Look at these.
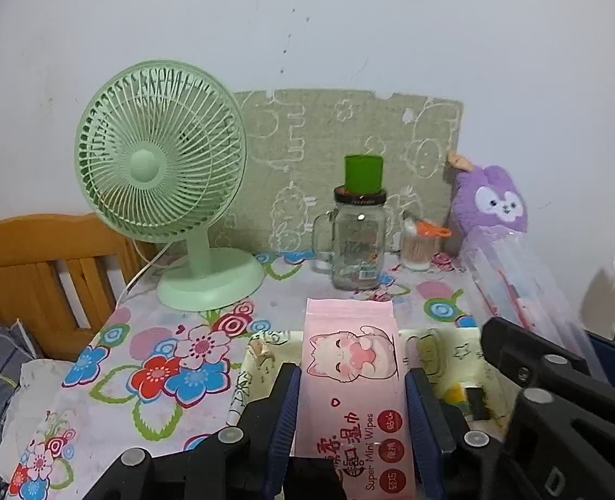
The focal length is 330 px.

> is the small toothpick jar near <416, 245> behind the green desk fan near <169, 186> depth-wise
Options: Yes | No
Yes
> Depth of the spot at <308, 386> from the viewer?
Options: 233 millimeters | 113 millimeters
113 millimeters
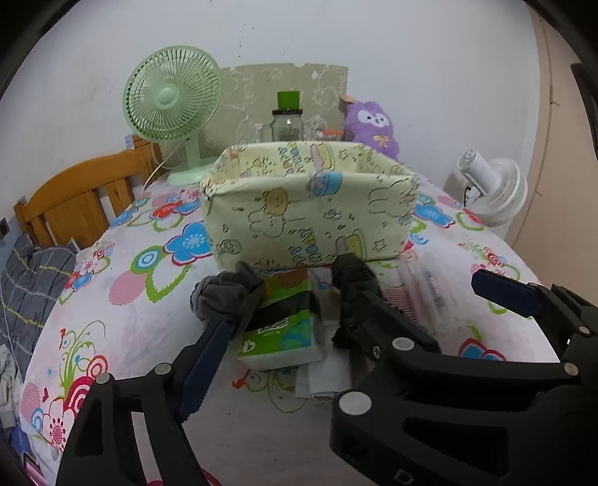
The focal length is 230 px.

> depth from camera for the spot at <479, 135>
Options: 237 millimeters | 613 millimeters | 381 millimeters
613 millimeters
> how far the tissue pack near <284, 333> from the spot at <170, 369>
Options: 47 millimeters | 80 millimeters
80 millimeters
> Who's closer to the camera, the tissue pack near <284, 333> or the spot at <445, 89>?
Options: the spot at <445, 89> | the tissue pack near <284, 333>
the tissue pack near <284, 333>
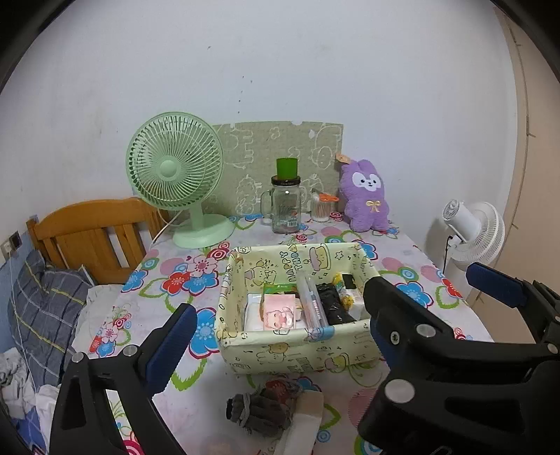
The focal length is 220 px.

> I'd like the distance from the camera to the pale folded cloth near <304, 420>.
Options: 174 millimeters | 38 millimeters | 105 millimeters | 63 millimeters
174 millimeters
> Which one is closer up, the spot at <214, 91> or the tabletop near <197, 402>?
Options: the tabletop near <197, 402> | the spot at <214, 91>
the tabletop near <197, 402>
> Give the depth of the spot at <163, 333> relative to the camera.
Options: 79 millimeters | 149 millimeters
79 millimeters
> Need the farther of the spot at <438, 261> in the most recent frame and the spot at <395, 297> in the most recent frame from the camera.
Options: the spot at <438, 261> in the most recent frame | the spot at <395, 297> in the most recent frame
the spot at <438, 261> in the most recent frame
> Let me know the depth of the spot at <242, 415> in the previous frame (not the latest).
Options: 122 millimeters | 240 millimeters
122 millimeters
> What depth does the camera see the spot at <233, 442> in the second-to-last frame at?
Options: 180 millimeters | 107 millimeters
107 millimeters
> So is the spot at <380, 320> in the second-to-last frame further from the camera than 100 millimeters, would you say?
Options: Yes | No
No
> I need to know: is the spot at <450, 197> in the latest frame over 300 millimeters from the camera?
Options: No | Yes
Yes
